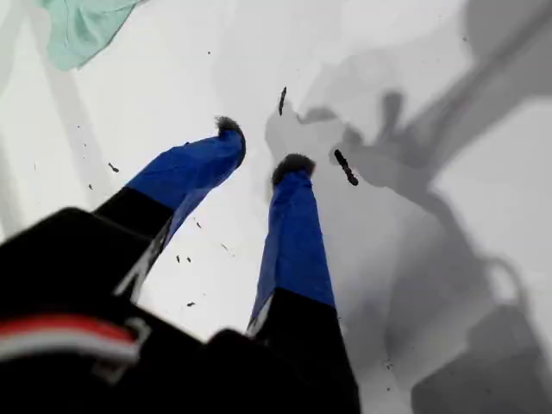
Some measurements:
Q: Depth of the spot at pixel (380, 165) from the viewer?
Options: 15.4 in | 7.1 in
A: 7.1 in
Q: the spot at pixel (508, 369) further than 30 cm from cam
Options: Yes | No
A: No
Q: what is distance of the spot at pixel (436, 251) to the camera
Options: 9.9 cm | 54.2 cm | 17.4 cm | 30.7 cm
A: 17.4 cm
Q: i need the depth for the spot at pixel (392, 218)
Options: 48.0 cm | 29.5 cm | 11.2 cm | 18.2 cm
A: 18.2 cm
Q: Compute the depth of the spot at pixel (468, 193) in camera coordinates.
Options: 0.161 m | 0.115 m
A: 0.161 m
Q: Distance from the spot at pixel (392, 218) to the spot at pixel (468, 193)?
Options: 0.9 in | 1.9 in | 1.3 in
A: 1.3 in
